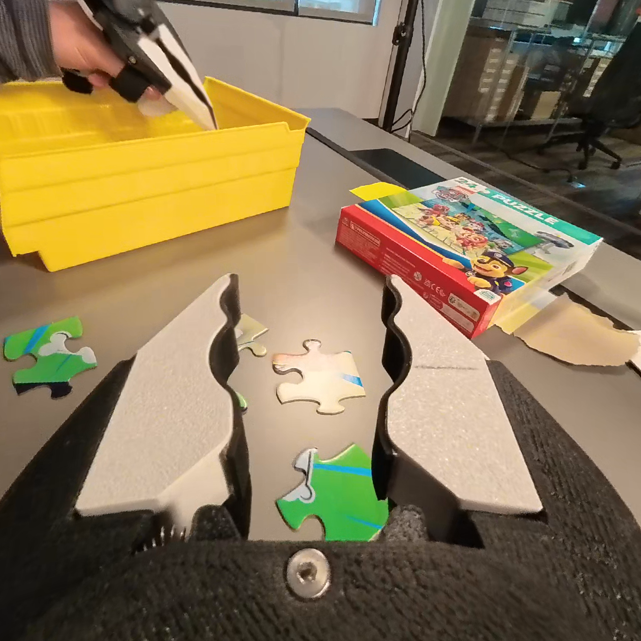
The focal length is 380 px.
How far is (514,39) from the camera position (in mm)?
2962

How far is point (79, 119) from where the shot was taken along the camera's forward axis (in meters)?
0.423

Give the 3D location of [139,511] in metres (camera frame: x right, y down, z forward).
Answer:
(-0.030, 0.031, 0.062)

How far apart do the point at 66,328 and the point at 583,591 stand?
313 mm

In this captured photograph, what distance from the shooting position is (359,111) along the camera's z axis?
133.45 inches

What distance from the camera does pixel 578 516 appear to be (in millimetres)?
62

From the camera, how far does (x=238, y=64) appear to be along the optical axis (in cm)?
266.3

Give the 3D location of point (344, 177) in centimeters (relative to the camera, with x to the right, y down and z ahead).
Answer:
(3.6, -21.5, 56.0)

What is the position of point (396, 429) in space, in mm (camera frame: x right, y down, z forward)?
(15, 21, 76)

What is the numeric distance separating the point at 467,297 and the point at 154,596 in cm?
29.8

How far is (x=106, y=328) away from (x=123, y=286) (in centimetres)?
5.2

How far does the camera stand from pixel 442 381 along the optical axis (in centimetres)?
8.7

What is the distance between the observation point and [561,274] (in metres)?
0.380

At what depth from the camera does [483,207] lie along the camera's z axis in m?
0.429

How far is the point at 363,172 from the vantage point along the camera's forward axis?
58.5cm
